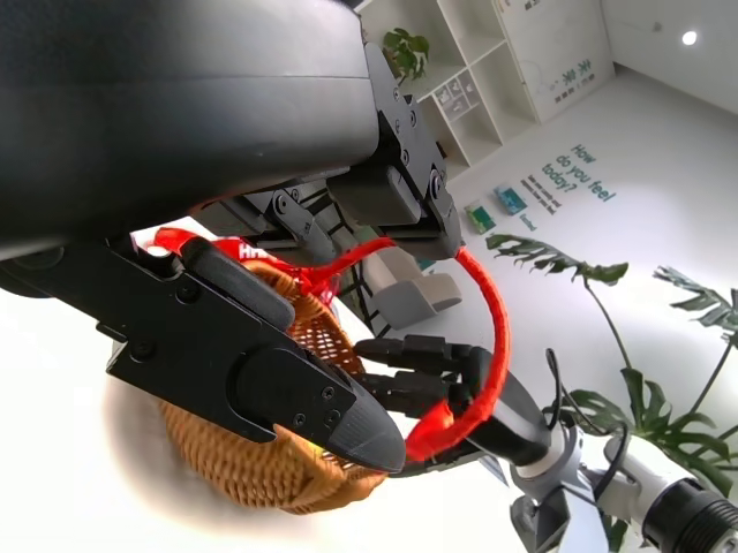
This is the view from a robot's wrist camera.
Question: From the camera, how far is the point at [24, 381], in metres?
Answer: 0.235 m

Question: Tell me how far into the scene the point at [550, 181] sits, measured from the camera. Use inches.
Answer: 140.6 in

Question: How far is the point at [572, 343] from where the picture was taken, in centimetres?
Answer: 278.2 cm

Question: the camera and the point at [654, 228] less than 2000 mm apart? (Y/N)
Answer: N

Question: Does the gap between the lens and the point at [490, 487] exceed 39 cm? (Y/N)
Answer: Y

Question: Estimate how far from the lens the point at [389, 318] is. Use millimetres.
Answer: 3101 mm

